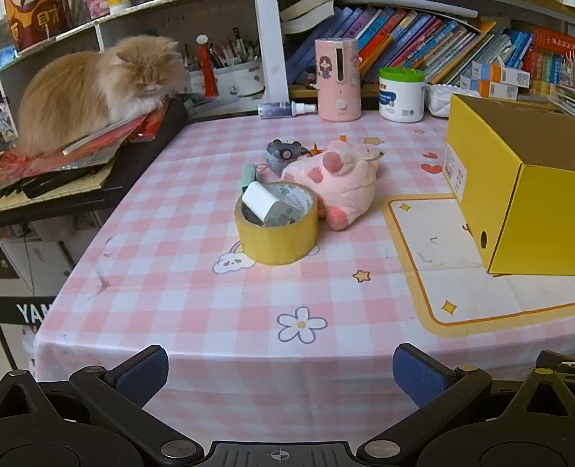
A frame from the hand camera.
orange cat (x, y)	x=93, y=91
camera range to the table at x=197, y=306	30.1 centimetres
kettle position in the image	Not visible
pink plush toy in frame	Yes
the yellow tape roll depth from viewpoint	31.7 centimetres
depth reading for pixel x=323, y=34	70.1 centimetres
